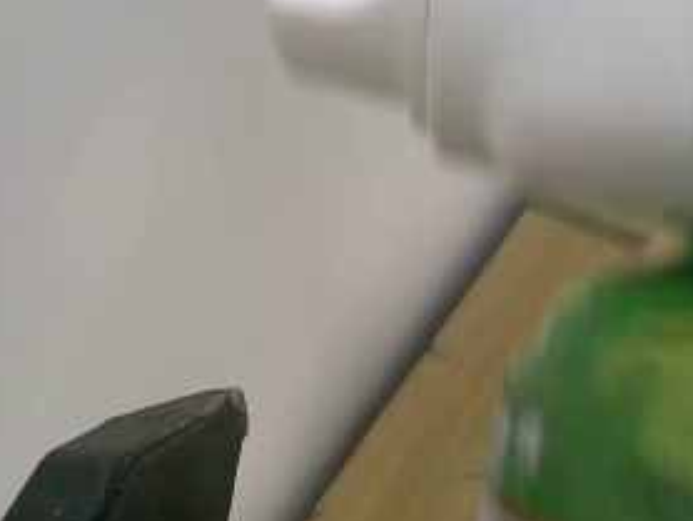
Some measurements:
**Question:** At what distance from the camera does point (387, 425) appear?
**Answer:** The depth of point (387, 425) is 11.6 inches.

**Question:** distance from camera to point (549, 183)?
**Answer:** Point (549, 183) sits 2.4 inches from the camera.

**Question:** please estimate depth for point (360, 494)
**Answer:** The estimated depth of point (360, 494) from the camera is 10.9 inches.

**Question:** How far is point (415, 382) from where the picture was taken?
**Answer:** The depth at point (415, 382) is 12.0 inches.

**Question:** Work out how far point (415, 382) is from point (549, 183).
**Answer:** The real-world distance between point (415, 382) and point (549, 183) is approximately 9.7 inches.

